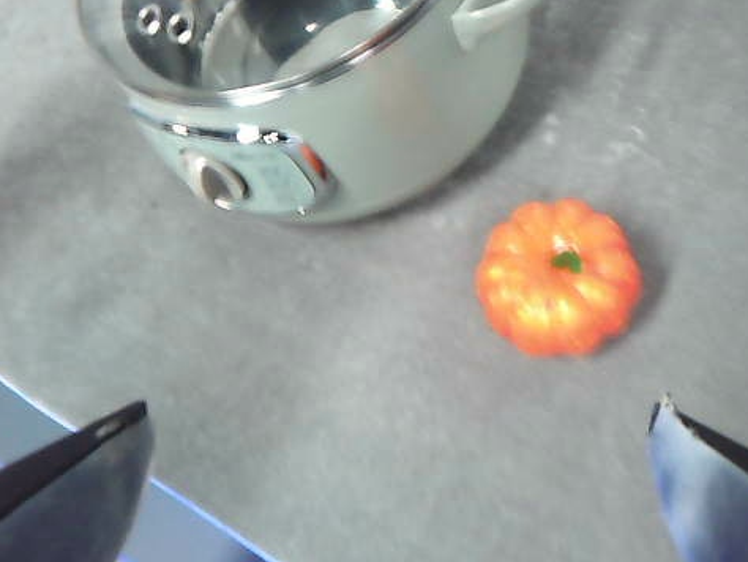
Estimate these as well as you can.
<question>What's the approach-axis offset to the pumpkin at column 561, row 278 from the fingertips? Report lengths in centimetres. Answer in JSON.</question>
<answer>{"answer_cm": 21.2}</answer>
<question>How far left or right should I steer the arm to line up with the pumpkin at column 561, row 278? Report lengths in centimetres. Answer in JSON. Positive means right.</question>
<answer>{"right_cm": 7.8}</answer>
